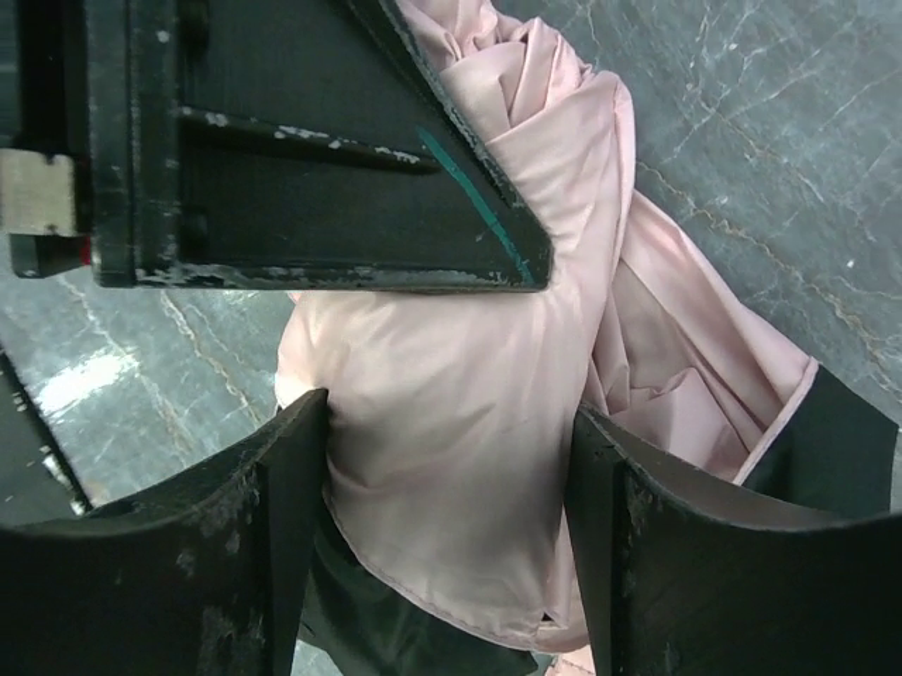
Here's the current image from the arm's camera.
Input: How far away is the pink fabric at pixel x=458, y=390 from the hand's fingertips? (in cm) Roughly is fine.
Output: roughly 3 centimetres
